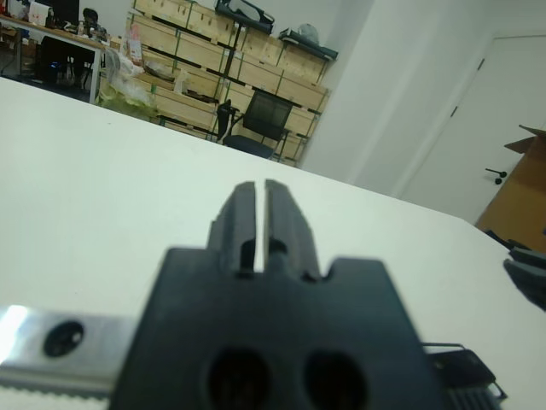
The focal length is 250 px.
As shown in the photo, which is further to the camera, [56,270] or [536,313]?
[536,313]

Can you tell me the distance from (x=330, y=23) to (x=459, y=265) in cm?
322.2

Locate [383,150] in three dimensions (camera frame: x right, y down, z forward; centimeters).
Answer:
(136.3, -60.3, 273.4)

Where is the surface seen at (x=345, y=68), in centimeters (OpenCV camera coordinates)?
(84.7, -132.5, 242.3)

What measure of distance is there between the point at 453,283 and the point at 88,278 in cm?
45.4

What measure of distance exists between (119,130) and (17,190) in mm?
272

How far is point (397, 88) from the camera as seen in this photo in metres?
2.49

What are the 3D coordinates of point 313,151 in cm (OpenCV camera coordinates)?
(61.2, -60.2, 277.0)

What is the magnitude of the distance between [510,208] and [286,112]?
6.233ft

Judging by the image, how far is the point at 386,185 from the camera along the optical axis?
9.439 feet

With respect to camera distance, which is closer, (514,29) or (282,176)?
(282,176)

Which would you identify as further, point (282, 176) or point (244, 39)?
point (244, 39)

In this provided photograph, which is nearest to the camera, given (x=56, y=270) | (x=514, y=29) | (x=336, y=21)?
(x=56, y=270)

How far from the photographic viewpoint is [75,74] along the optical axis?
9.398 ft

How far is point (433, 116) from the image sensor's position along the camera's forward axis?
2588 millimetres

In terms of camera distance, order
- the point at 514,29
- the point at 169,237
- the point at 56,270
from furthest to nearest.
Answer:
the point at 514,29 > the point at 169,237 > the point at 56,270

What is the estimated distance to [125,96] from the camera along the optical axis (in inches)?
79.04

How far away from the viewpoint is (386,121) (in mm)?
2616

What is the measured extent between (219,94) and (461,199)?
8.333ft

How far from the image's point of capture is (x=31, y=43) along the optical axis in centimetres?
286.6

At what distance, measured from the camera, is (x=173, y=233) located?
10.08 inches

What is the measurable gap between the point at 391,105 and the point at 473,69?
0.83 meters

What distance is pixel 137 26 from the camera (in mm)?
2536
